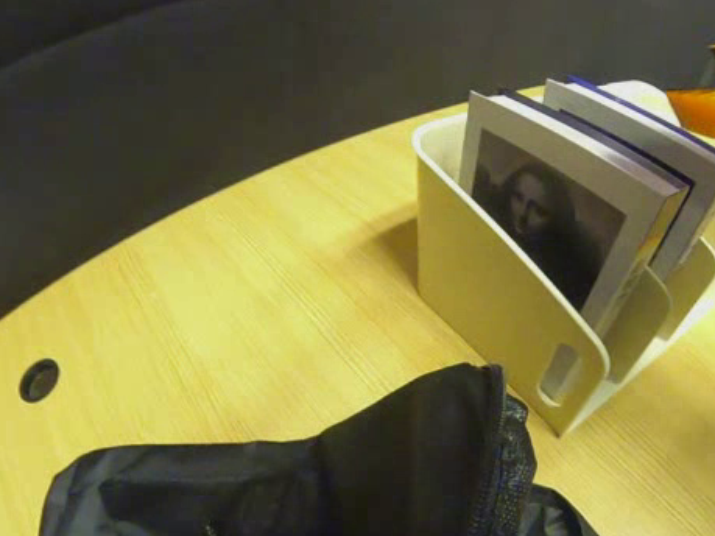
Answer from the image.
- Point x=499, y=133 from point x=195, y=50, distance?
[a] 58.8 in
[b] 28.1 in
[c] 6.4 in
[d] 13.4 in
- [d] 13.4 in
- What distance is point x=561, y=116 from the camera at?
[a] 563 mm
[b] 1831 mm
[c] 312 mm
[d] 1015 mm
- [c] 312 mm
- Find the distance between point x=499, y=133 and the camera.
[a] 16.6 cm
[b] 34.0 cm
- [b] 34.0 cm
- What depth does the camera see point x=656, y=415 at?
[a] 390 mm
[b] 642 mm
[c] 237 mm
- [a] 390 mm
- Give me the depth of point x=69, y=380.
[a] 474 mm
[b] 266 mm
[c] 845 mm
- [a] 474 mm
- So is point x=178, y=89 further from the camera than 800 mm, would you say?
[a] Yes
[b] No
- [b] No
